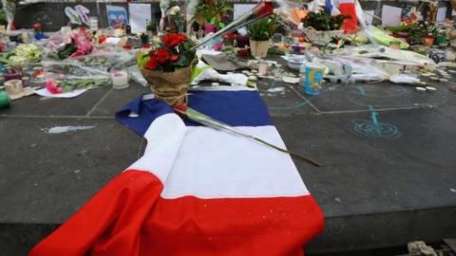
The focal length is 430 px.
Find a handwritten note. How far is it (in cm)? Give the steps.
Position in the image: (139, 16)
Edge pixels: (137, 32), (141, 4)
Size in the image = √((141 − 137)² + (32 − 4)²) = 28 px
True size ≈ 27.0 cm
Distance = focal length × true size / size in the image = 430 × 27.0 / 28 = 414.6 cm
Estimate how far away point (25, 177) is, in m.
1.467
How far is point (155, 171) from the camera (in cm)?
140.7
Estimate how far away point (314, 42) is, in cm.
315.8
